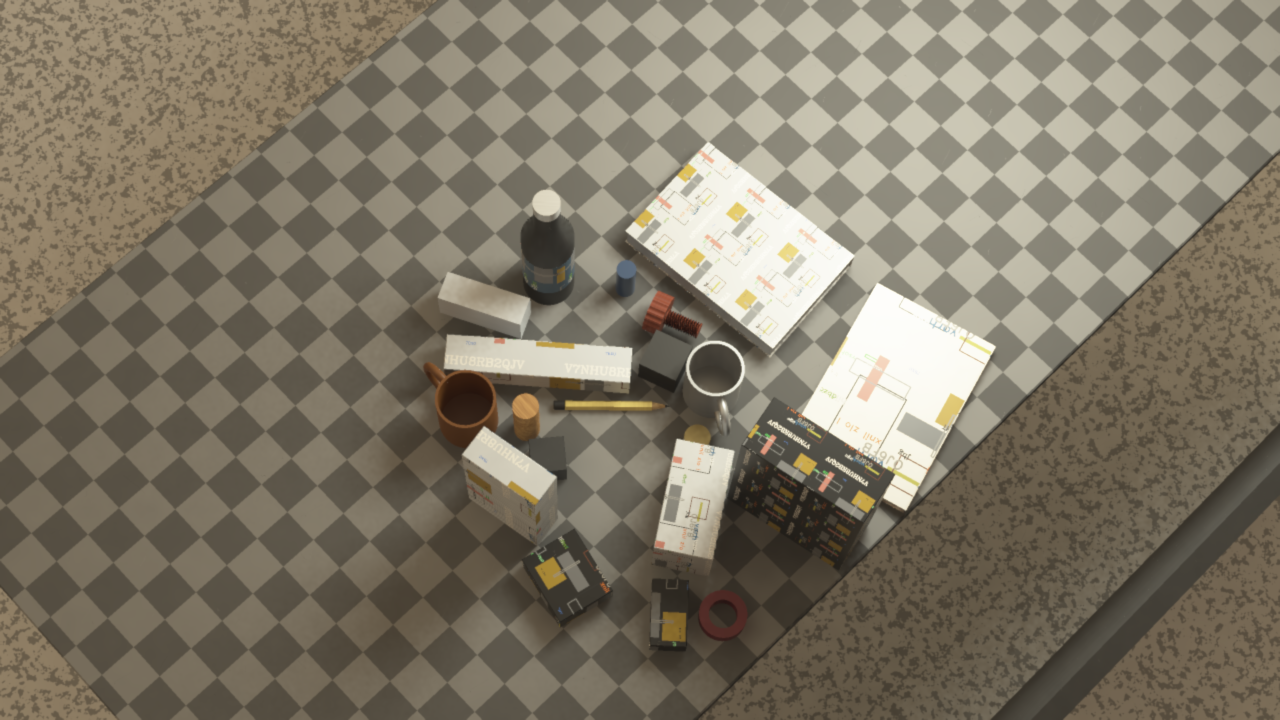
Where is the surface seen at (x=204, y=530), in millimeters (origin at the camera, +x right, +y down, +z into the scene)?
(-486, 190, 2306)

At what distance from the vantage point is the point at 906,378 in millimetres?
2377

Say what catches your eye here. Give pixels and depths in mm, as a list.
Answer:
- book (739, 249): 2402 mm

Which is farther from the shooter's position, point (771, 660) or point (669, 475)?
point (771, 660)

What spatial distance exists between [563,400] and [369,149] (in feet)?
1.289

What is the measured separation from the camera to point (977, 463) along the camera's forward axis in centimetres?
307.9

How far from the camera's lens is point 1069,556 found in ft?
9.965

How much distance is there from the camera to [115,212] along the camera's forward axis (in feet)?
10.393

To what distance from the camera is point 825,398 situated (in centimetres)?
236.6

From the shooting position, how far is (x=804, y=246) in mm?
2406

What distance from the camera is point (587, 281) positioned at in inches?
95.20

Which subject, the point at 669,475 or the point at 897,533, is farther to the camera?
the point at 897,533

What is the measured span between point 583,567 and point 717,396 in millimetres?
240

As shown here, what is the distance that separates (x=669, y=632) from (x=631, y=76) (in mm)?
690

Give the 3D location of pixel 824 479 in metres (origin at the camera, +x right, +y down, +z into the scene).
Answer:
(0.190, 0.123, 2.129)

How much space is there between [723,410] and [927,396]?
0.816 ft

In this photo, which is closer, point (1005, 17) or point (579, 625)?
point (579, 625)

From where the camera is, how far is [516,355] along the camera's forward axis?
7.692 feet
